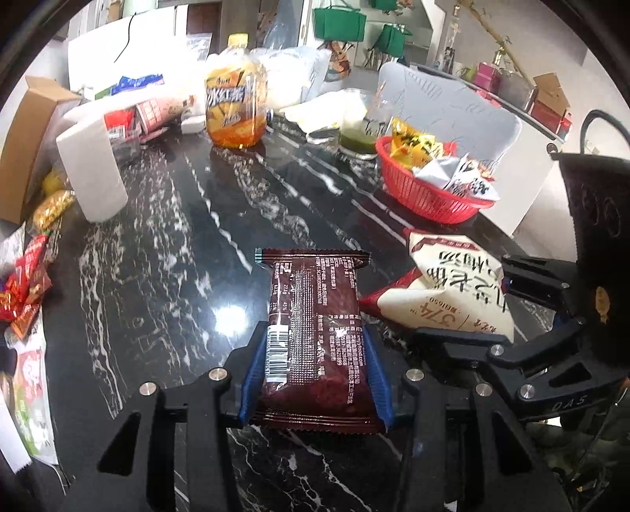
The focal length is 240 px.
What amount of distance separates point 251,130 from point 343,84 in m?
2.019

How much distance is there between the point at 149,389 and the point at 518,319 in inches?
12.40

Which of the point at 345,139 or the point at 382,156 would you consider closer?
the point at 382,156

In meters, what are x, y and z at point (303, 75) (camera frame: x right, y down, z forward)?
(-0.025, -0.467, 0.455)

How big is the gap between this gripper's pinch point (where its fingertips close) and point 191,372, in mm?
90

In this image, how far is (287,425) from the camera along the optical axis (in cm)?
8.8

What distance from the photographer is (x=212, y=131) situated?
1.092ft

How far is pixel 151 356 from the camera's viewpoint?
5.41 inches

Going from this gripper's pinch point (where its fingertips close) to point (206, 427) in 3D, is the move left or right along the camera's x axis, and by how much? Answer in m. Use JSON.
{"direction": "left", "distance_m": 0.030}

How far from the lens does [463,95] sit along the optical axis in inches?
17.81

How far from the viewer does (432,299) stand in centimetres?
10.4

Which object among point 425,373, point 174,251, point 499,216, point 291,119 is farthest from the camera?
point 499,216

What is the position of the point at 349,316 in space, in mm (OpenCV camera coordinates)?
(17, 23, 111)

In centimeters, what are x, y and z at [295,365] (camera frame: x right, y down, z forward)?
(-0.8, 4.1, 9.5)

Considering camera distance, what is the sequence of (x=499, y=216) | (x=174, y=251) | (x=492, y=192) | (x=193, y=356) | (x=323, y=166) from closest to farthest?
(x=193, y=356) → (x=174, y=251) → (x=492, y=192) → (x=323, y=166) → (x=499, y=216)

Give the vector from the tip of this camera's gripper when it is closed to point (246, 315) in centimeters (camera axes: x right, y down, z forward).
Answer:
(-5.0, 0.1, 4.2)

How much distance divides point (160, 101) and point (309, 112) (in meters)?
0.347

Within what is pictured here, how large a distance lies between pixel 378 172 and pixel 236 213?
22.8cm

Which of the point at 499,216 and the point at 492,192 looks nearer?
the point at 492,192

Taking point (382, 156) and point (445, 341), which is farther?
point (382, 156)

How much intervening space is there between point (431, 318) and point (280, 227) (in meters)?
0.170

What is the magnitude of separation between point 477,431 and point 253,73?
1.380 feet

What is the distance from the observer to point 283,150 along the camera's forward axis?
36.1 centimetres

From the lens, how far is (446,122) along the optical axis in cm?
49.3

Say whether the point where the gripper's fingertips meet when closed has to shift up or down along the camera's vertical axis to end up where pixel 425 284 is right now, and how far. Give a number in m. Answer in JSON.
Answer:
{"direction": "up", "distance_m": 0.026}

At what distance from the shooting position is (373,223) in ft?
0.849

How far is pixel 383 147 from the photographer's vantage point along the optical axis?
0.888 feet
